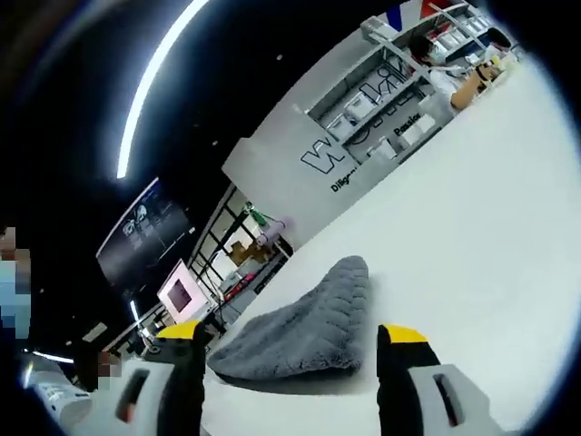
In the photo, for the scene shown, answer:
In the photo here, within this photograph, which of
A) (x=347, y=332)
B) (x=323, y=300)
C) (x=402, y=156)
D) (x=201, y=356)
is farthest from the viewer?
(x=402, y=156)

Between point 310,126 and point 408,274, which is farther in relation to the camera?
point 310,126

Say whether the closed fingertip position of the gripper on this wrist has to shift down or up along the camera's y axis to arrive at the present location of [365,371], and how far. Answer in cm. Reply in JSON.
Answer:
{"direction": "down", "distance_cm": 6.2}

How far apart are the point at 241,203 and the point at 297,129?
1.838 m

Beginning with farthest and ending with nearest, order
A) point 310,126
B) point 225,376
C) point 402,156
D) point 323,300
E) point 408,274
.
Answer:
1. point 310,126
2. point 402,156
3. point 225,376
4. point 323,300
5. point 408,274

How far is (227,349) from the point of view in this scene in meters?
0.310

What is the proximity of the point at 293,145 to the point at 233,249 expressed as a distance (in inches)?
70.79

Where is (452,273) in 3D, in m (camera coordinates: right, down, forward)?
(0.147, 0.038, 0.127)

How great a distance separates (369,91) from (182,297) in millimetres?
2698

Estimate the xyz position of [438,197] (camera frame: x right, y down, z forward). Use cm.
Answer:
(24.9, -5.9, 25.1)

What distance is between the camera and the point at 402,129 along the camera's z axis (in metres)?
1.820

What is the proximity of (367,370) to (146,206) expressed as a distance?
0.947 m

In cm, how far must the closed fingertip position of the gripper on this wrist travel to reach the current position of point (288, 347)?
9.8

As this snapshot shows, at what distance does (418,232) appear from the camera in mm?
236

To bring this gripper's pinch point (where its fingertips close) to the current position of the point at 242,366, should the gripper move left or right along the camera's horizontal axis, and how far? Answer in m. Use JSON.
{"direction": "left", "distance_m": 0.084}

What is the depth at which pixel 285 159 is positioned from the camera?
2619mm

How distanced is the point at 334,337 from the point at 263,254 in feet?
8.958

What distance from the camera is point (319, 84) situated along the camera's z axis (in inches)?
83.11

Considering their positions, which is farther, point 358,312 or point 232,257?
point 232,257

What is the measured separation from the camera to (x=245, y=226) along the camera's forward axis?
12.435ft

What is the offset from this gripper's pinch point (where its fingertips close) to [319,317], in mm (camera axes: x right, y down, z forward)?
(18, 38, 67)

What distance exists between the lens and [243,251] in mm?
2884

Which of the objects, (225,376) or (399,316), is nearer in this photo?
(399,316)

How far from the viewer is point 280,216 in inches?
114.84

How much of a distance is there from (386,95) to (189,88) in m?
2.337

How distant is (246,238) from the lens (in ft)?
12.704

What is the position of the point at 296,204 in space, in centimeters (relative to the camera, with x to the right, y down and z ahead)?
(6.3, -39.8, 277.2)
